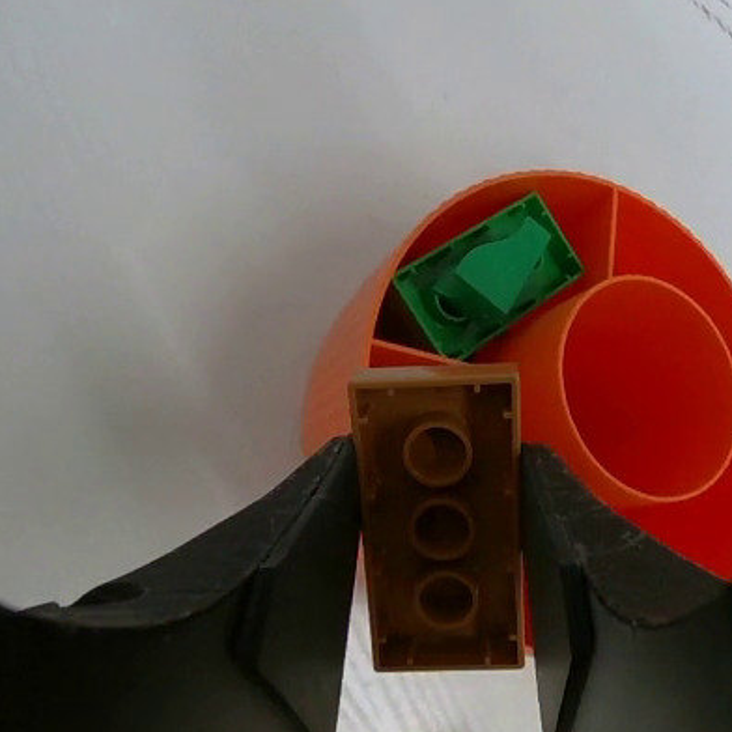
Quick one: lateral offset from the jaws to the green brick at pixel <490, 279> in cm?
right 1.3 cm
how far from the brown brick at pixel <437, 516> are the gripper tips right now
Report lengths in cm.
approximately 1.3 cm
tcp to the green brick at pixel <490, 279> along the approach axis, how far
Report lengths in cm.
approximately 6.6 cm
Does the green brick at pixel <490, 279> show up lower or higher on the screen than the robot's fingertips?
higher
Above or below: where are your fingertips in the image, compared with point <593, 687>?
above
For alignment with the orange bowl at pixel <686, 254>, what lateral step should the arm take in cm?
right 8.2 cm
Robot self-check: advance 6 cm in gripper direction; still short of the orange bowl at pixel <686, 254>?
yes
